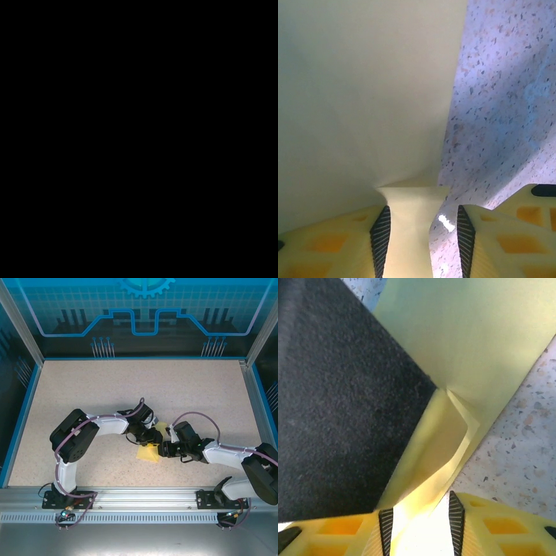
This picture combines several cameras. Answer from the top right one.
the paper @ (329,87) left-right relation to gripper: left
